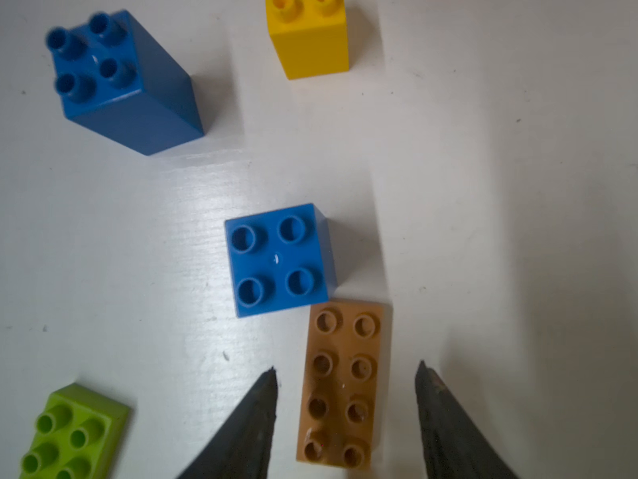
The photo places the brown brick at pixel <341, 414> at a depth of 11.0 cm.
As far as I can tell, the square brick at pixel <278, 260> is 9.5 cm from the camera.
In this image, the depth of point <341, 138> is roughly 12.9 cm.
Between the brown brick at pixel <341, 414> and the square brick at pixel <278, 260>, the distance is 6.6 cm.
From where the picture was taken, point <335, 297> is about 12.7 cm away.
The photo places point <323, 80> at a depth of 13.2 cm.
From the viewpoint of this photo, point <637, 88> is 11.6 cm away.
